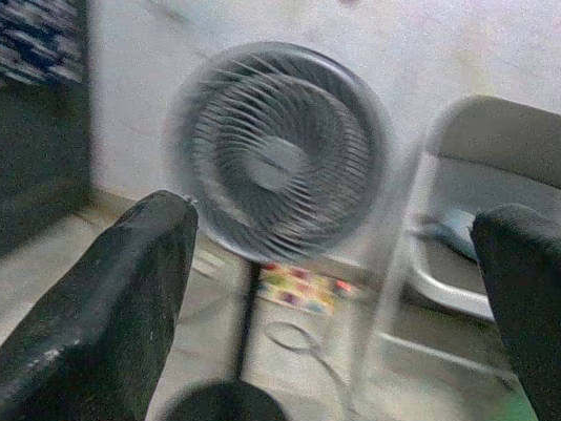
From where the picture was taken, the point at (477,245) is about 0.10 m away.
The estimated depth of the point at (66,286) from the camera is 0.06 m.
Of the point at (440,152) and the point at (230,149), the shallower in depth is the point at (230,149).
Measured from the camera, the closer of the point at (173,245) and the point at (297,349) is the point at (173,245).
